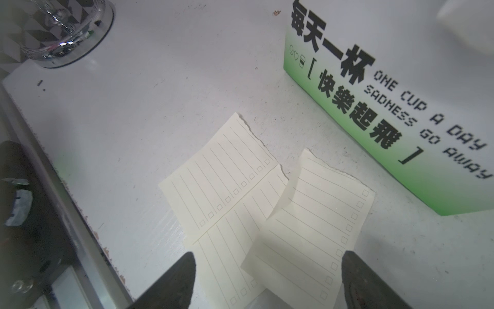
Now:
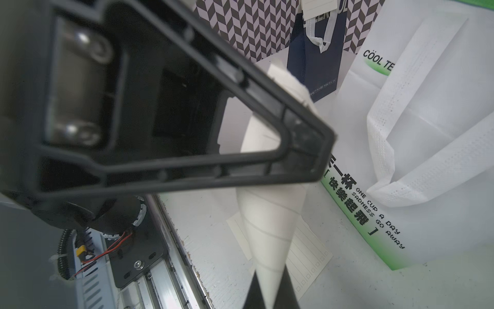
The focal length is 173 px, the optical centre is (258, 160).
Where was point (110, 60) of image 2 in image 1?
moved
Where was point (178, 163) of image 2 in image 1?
moved
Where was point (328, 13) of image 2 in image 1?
out of view
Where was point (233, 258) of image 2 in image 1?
[173, 244]
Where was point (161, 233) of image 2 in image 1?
[64, 228]
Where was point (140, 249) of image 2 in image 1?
[32, 257]
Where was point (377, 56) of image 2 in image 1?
out of view
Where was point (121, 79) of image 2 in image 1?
moved
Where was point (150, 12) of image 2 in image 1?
moved
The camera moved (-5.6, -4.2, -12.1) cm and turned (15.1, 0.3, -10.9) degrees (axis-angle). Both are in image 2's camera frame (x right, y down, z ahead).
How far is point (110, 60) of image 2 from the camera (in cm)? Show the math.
Same point in image 1: it moved, so can't triangulate
Depth ≈ 5.0 cm
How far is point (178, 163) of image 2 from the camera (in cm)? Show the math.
Same point in image 1: it moved, so can't triangulate
Depth ≈ 5.3 cm
